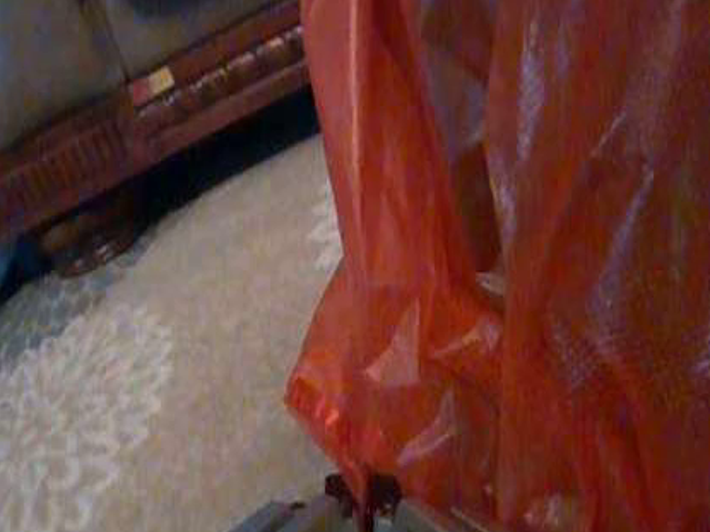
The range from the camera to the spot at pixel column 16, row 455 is 55 cm.
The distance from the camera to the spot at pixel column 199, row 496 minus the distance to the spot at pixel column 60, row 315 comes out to -30 cm.
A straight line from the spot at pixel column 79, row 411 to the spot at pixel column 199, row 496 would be 22 cm long.
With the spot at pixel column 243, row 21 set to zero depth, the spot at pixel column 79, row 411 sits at -13 cm.
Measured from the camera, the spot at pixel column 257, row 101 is 72 cm away.
